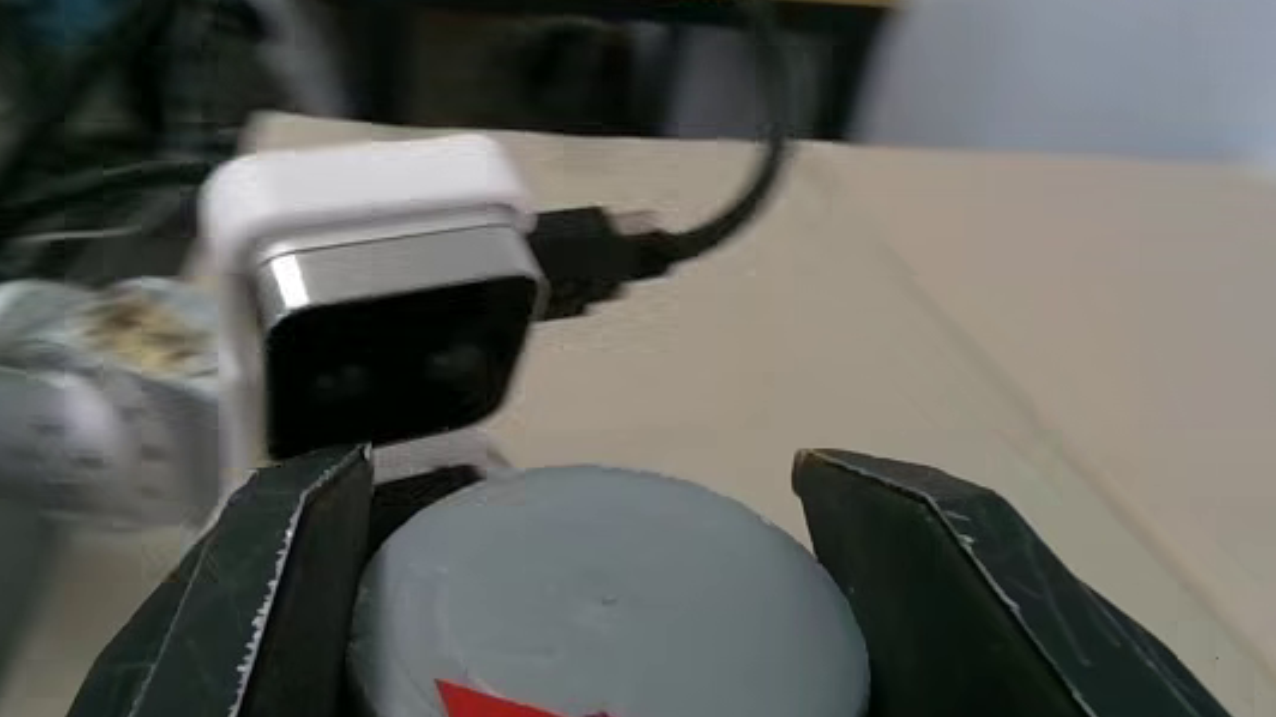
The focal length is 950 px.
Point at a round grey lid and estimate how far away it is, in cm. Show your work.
Pixel: (576, 593)
Edge pixels: (353, 683), (867, 683)
Size in pixels = 867 - 353 = 514 px
True size ≈ 4.2 cm
Distance = focal length × true size / size in pixels = 950 × 4.2 / 514 = 7.8 cm
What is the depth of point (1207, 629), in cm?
31.5
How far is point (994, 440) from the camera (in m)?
0.401
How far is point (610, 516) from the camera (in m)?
0.094
